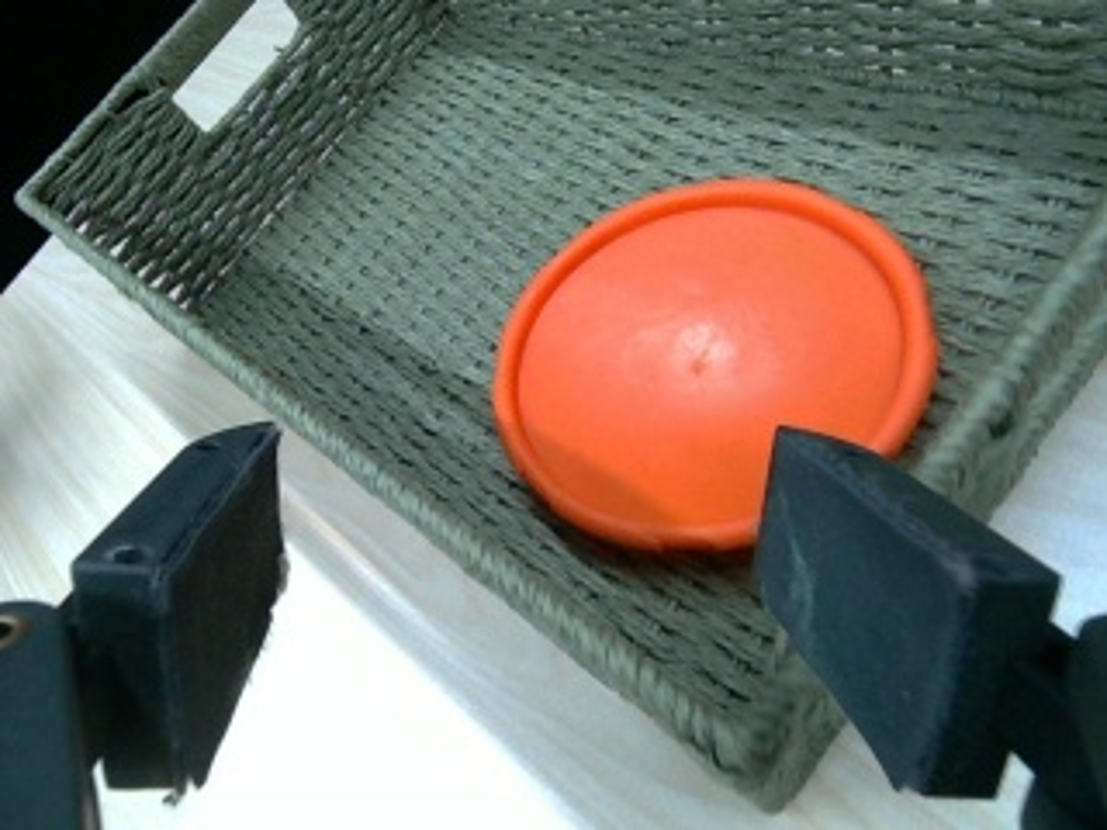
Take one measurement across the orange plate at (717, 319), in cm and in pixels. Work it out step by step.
Actual size: about 14.5 cm
Opposite edges: (526, 476), (895, 242)
Size in the image = sqrt((895 - 526)^2 + (476 - 242)^2) = 437 px
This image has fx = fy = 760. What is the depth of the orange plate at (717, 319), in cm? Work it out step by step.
Depth = focal length * actual size / size in the image = 760 * 14.5 / 437 = 25.2 cm
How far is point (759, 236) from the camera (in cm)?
27.9
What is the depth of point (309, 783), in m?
0.284
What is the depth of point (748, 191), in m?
0.287
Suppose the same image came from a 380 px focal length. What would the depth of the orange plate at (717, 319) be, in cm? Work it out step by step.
Depth = focal length * actual size / size in the image = 380 * 14.5 / 437 = 12.6 cm
